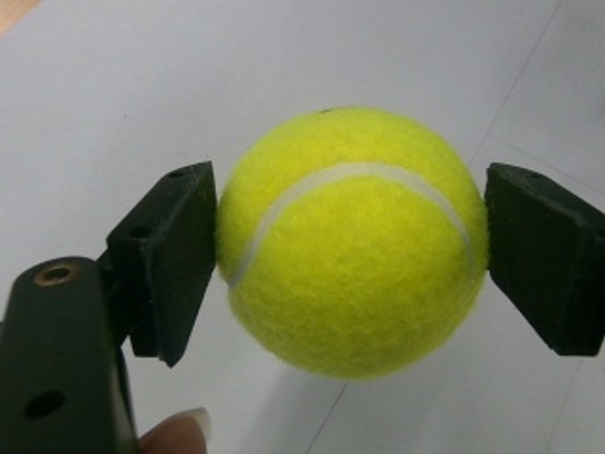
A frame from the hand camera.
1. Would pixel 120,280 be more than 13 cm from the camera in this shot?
no
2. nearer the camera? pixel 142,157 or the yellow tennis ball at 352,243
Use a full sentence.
Between pixel 142,157 and the yellow tennis ball at 352,243, the one more in the foreground is the yellow tennis ball at 352,243.
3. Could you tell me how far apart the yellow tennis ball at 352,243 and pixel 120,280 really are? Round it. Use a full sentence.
As the crow flies, the yellow tennis ball at 352,243 to pixel 120,280 is 4 cm.
